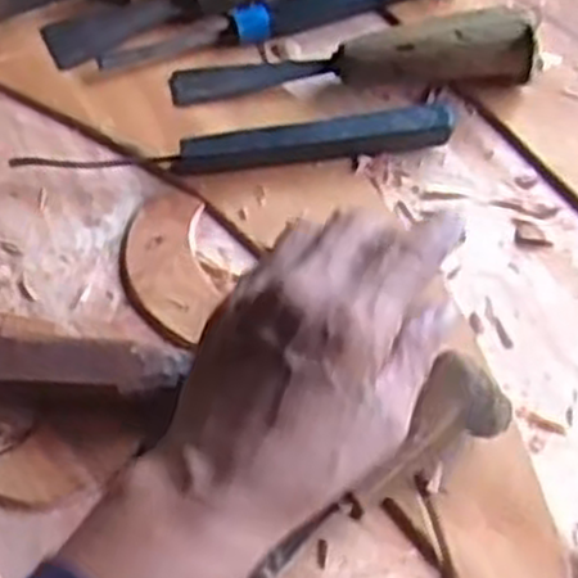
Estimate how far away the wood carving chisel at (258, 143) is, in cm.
58.0
